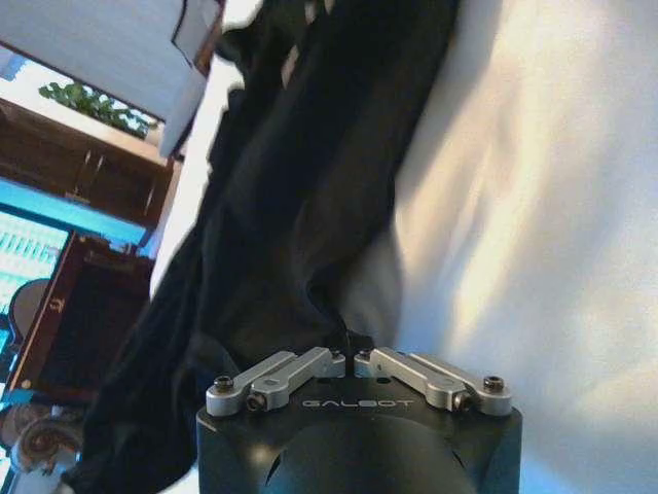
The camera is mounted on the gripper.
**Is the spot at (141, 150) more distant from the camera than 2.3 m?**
Yep.

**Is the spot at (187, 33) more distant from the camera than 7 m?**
Nope.

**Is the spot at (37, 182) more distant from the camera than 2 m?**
Yep.

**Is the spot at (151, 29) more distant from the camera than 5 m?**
Nope.

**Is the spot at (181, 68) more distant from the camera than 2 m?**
Yep.

